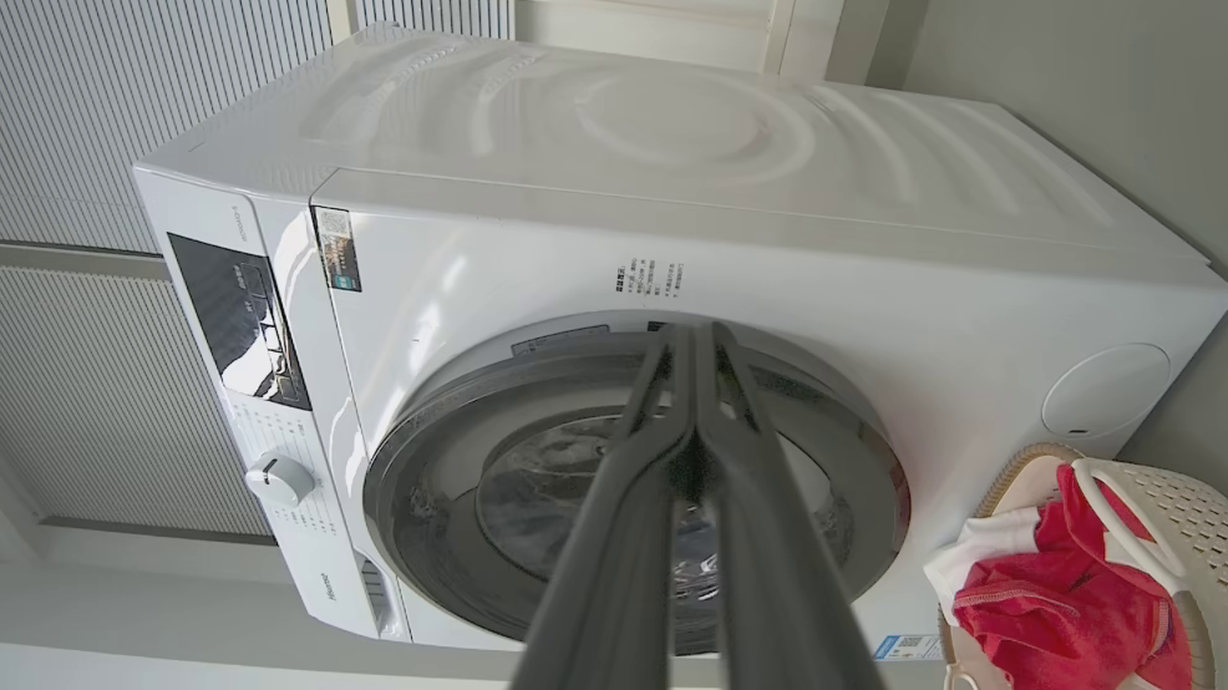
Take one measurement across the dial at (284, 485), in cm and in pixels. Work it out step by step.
True span ≈ 5.3 cm
Edge pixels: (257, 458), (300, 501)
Span in pixels = √((300 - 257)² + (501 - 458)²) = 61 px
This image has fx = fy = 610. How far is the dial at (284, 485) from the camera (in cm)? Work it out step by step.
Depth = focal length × true span / span in pixels = 610 × 5.3 / 61 = 53.0 cm
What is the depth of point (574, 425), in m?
0.49
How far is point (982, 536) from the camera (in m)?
0.56
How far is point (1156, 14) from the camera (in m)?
0.57
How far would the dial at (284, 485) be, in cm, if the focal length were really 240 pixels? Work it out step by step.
Depth = focal length × true span / span in pixels = 240 × 5.3 / 61 = 20.9 cm
